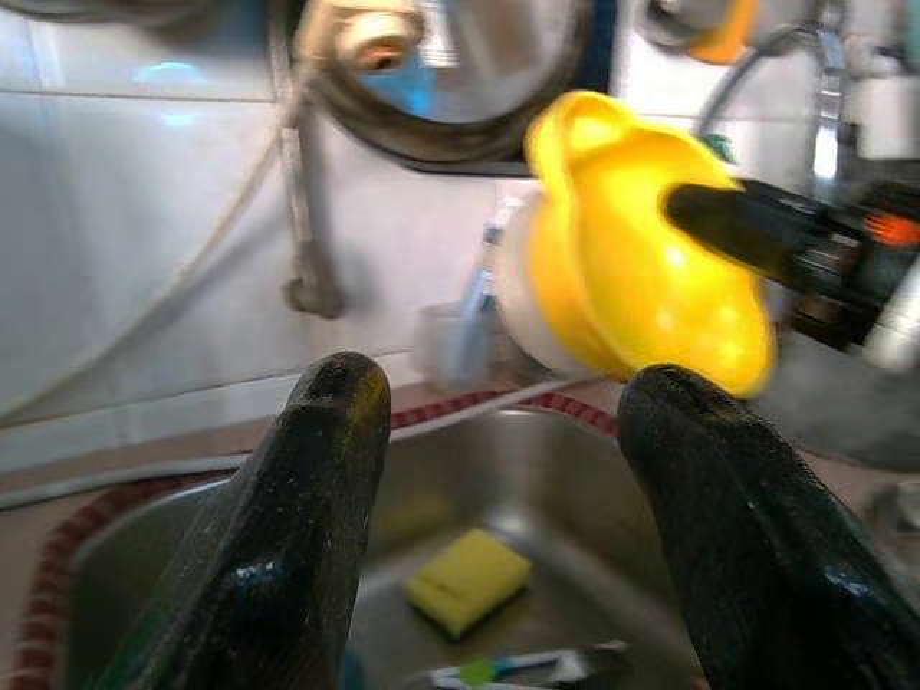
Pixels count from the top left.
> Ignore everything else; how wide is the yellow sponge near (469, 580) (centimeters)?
10
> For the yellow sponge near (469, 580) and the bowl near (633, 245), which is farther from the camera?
yellow sponge
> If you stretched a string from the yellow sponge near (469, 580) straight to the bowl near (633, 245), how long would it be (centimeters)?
35
